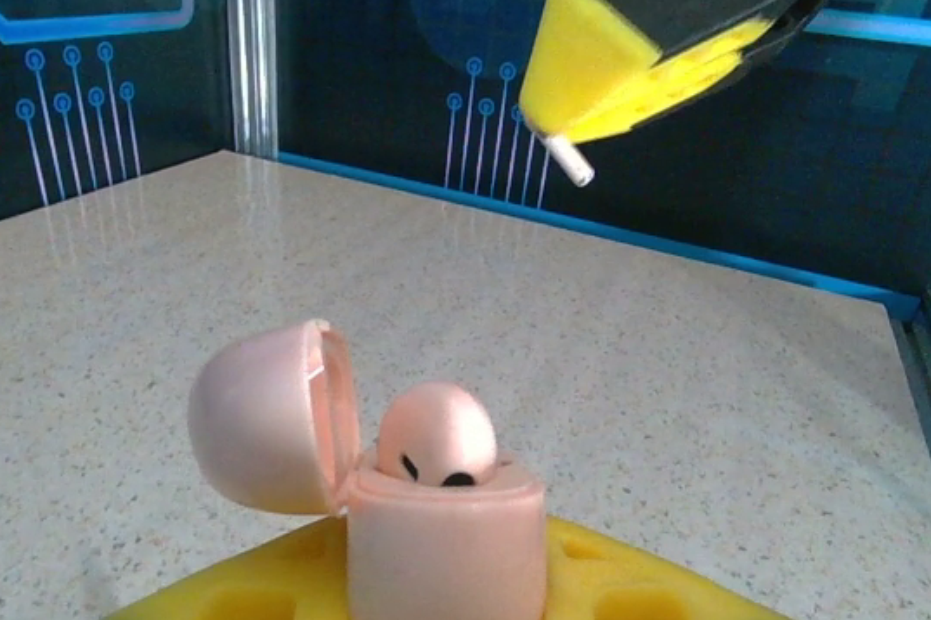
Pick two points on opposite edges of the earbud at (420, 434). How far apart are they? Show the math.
Actual span ≈ 1.2 cm
Edge pixels: (380, 434), (493, 434)
Apparent span = 493 - 380 = 113 px
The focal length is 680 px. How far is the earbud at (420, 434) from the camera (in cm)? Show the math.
Distance from the camera = focal length * actual span / apparent span = 680 * 1.2 / 113 = 7.2 cm
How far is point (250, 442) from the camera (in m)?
0.067
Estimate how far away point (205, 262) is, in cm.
53.6
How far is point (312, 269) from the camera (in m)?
0.538
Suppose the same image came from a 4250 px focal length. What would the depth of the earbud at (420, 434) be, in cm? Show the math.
Distance from the camera = focal length * actual span / apparent span = 4250 * 1.2 / 113 = 45.1 cm
